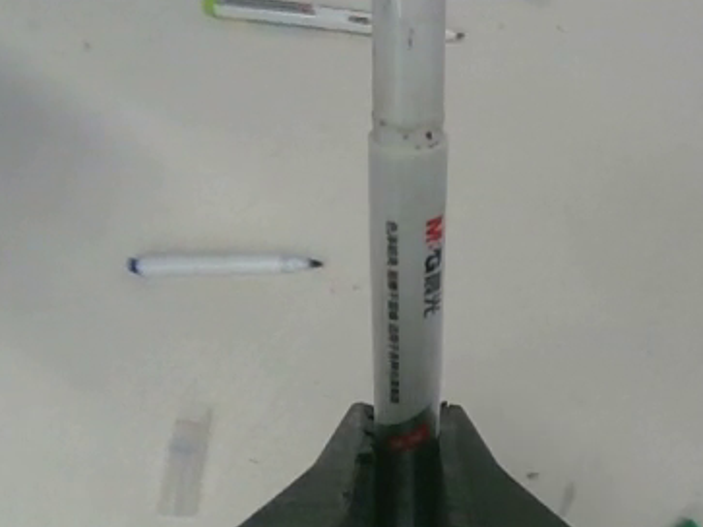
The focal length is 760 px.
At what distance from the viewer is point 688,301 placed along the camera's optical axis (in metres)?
0.30

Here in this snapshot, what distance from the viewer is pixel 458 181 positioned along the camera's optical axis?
342 mm

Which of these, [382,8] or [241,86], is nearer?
[382,8]

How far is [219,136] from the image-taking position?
0.37 m

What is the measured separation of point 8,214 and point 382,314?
0.32 m

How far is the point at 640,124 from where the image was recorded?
33.6 cm

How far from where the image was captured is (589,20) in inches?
14.10

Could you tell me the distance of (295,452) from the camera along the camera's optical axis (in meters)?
0.31

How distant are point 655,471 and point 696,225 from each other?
0.352 feet

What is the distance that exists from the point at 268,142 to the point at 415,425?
27.0 cm

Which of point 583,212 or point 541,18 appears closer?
point 583,212

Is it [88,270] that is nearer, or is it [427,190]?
[427,190]

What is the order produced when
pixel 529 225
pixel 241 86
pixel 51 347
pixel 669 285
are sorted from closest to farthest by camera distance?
1. pixel 669 285
2. pixel 529 225
3. pixel 51 347
4. pixel 241 86

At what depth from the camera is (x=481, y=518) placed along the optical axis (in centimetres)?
8.6

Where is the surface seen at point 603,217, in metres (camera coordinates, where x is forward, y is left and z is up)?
(0.324, -0.110, 0.020)

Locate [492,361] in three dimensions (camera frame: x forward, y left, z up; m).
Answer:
(0.311, -0.060, -0.041)

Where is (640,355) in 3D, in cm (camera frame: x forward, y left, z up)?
(30.1, -11.9, -3.8)

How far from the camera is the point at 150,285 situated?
351 millimetres

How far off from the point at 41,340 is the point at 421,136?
305 mm

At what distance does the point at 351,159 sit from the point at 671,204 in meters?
0.14

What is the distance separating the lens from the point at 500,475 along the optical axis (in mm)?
101

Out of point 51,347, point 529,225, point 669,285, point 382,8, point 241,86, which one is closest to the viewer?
point 382,8

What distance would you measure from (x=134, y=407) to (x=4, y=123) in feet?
0.54
